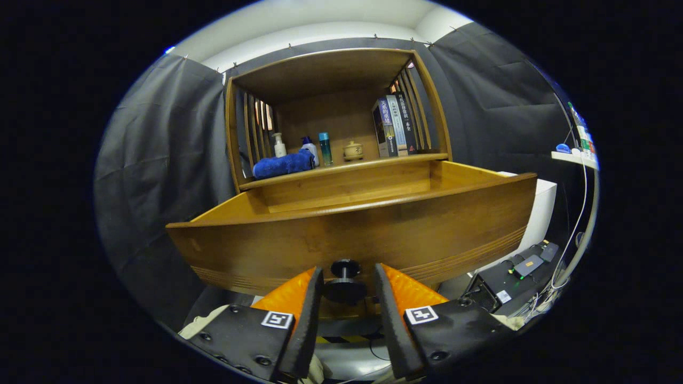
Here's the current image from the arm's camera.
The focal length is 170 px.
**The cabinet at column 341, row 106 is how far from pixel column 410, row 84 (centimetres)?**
33.9

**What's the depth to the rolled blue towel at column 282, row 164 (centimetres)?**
44.9

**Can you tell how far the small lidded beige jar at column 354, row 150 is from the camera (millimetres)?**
640

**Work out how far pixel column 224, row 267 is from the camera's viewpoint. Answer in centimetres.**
16.9

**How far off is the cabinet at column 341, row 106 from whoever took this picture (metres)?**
0.668

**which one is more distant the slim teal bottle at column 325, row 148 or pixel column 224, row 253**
slim teal bottle at column 325, row 148

